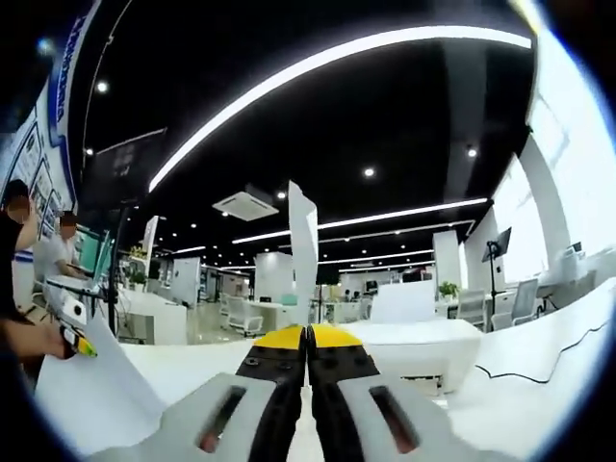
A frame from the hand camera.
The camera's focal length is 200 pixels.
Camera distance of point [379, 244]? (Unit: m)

about 5.66 meters

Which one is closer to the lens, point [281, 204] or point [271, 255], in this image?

point [281, 204]

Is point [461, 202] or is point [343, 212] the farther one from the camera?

point [343, 212]

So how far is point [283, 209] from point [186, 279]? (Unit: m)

about 2.21 meters

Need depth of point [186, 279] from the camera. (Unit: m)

about 2.36 meters

